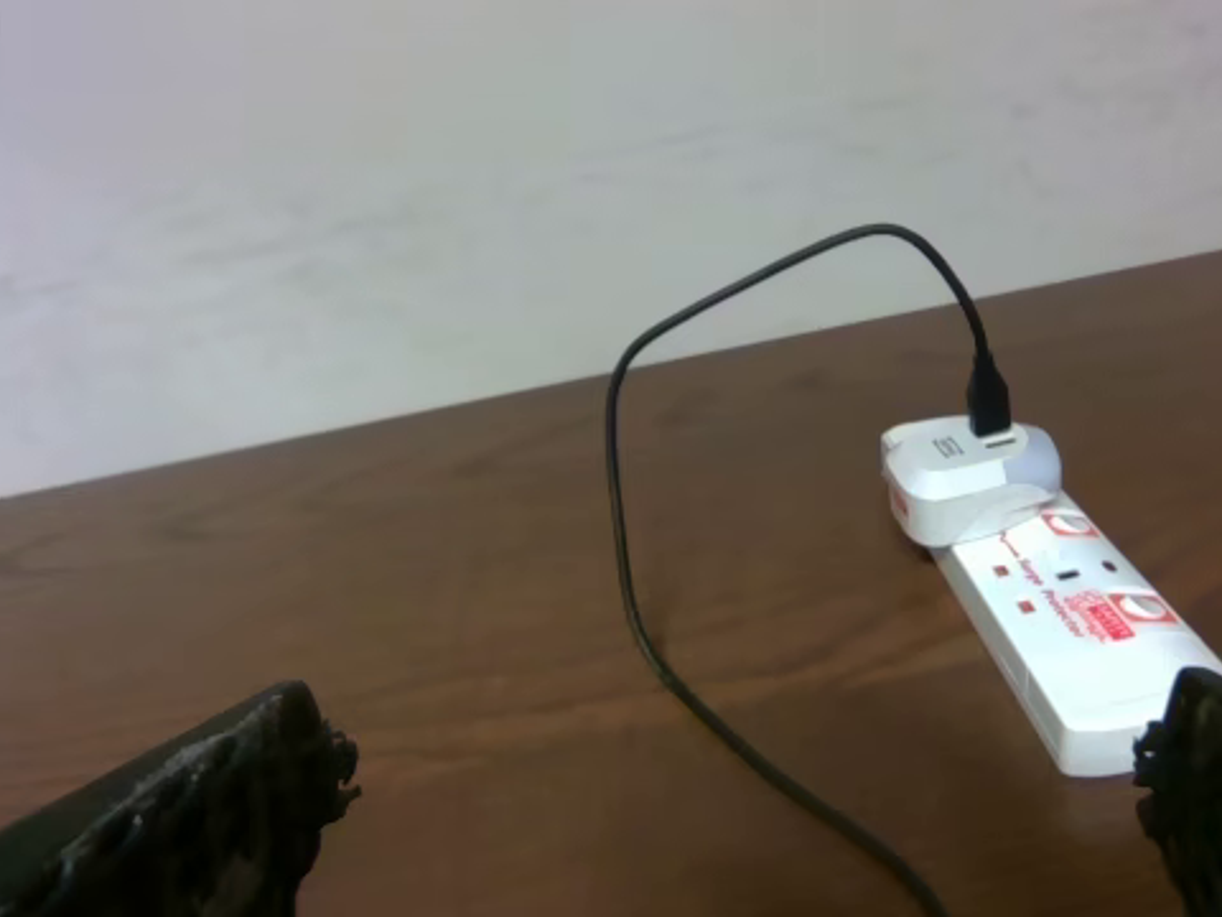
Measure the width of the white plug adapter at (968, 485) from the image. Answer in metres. 0.070 m
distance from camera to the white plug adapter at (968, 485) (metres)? 0.333 m
